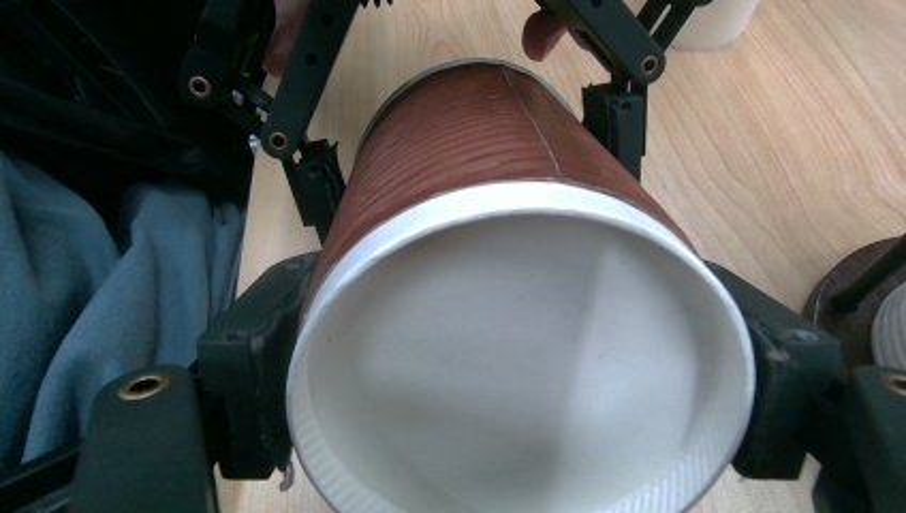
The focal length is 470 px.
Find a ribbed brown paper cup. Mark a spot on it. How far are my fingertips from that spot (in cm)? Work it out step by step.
Where the fingertips would meet: pixel (488, 283), depth ≈ 11.2 cm
Ribbed brown paper cup: pixel (520, 370), depth ≈ 6.7 cm
Forward = object depth - fingertip depth = 6.7 - 11.2 = -4.5 cm
Right of the fingertips ≈ 0.1 cm
Down from the fingertips ≈ 1.0 cm
Straight-line distance = sqrt(forward^2 + right^2 + down^2) = sqrt((-4.5)^2 + 0.1^2 + 1.0^2) = 4.6 cm
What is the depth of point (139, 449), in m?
0.053
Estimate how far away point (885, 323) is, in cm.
15.7
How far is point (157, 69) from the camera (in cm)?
31.3
